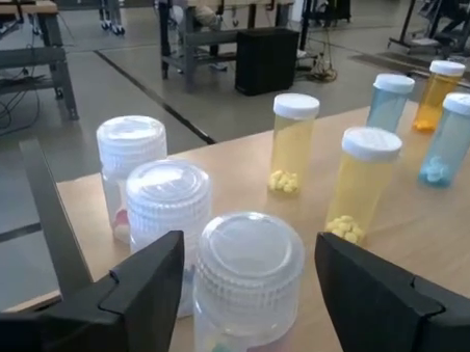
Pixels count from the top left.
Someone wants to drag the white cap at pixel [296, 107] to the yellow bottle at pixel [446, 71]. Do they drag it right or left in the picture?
right
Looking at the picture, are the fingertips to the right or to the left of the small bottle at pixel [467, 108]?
left
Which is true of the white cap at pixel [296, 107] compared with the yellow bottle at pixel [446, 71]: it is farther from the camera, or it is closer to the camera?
closer
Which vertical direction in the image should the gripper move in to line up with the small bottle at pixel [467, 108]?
up
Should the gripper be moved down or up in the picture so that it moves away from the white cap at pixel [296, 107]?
down
